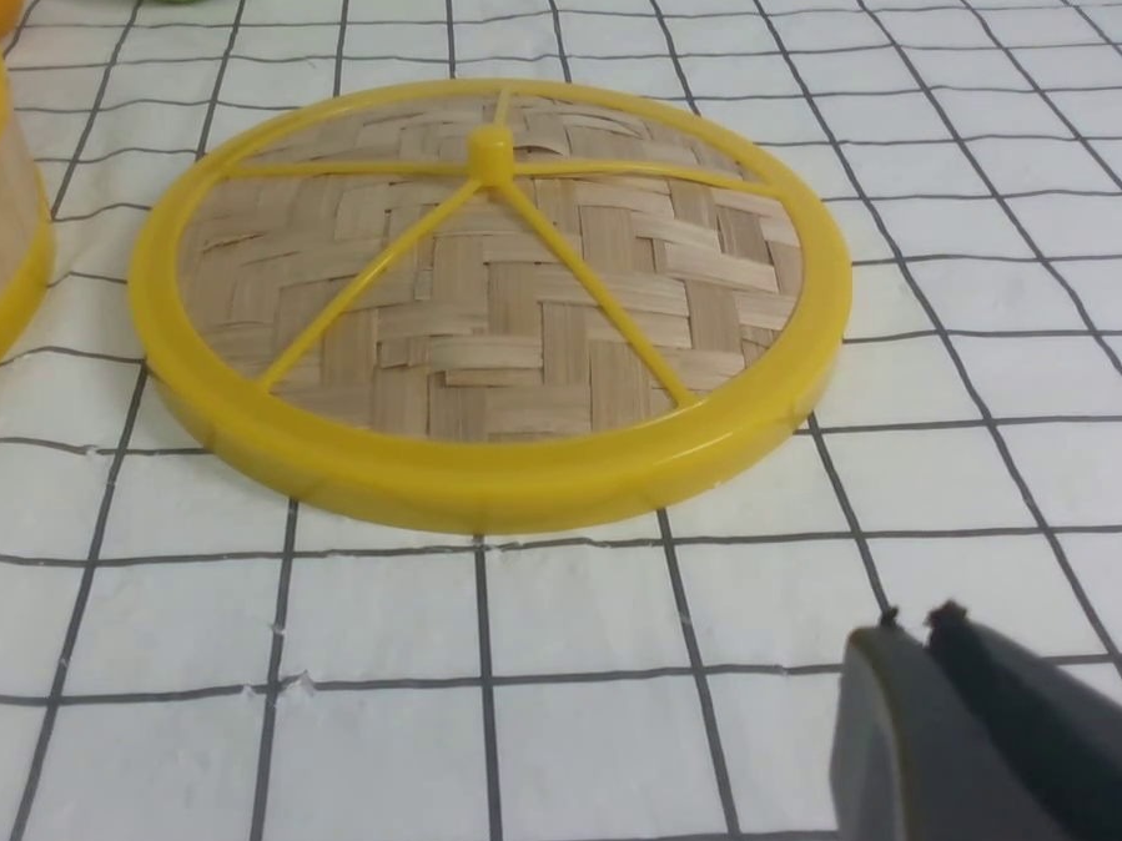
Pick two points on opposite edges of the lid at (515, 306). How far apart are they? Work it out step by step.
Physical size: about 21.2 cm
Edge pixels: (131, 306), (849, 306)
Size in the image = 849 - 131 = 718 px
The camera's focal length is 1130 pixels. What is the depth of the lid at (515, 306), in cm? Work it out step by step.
Depth = focal length * physical size / size in the image = 1130 * 21.2 / 718 = 33.4 cm
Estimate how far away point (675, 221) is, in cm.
34.7
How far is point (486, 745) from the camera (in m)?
0.252
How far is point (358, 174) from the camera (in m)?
0.369
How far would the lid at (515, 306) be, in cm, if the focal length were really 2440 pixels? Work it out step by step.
Depth = focal length * physical size / size in the image = 2440 * 21.2 / 718 = 72.0 cm
